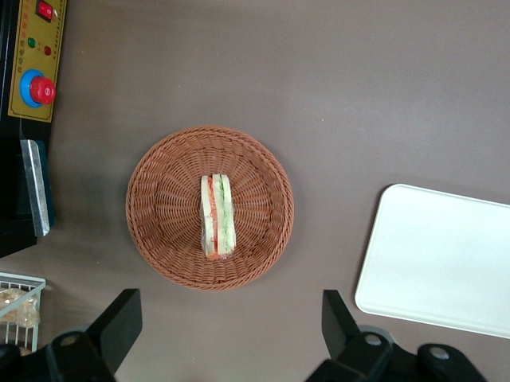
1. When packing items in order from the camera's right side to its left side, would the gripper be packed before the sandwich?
Yes
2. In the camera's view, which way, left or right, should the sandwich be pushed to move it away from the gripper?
Left
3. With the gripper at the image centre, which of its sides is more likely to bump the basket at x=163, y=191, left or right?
Left
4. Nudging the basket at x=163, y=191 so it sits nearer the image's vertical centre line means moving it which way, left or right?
Right
